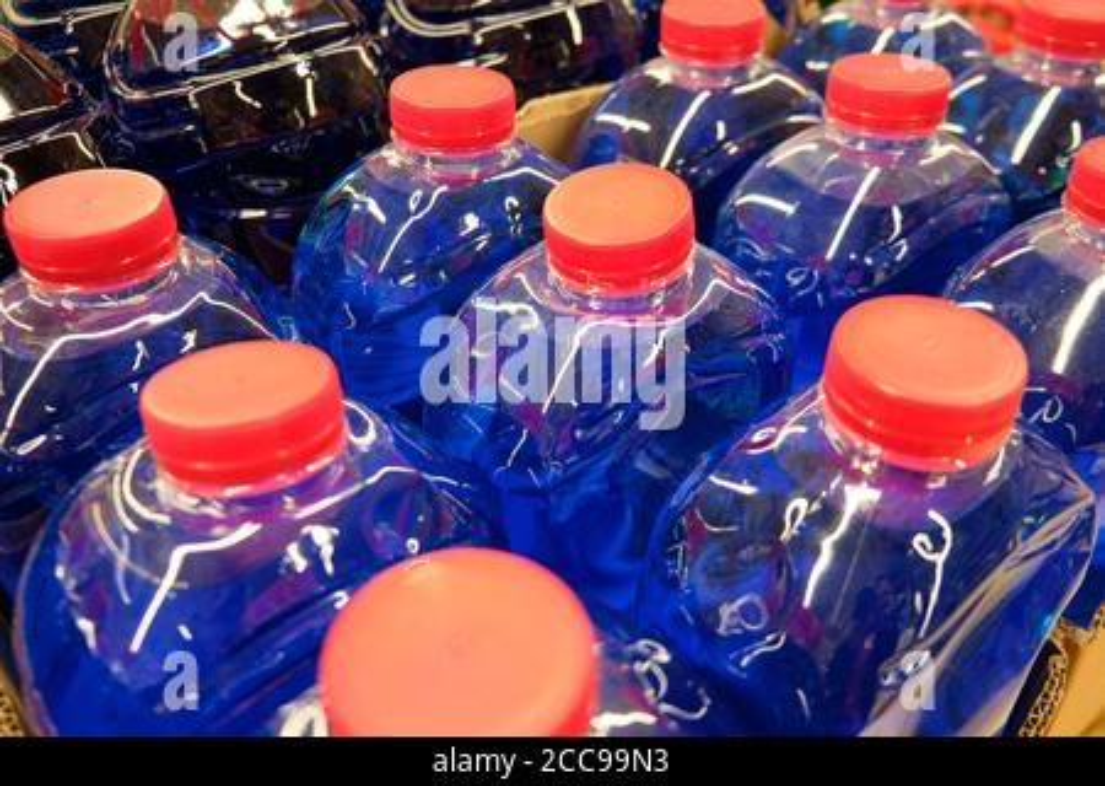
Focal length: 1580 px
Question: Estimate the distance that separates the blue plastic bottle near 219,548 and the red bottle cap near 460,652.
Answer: 5.9 cm

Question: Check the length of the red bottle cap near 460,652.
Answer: 4.3 cm

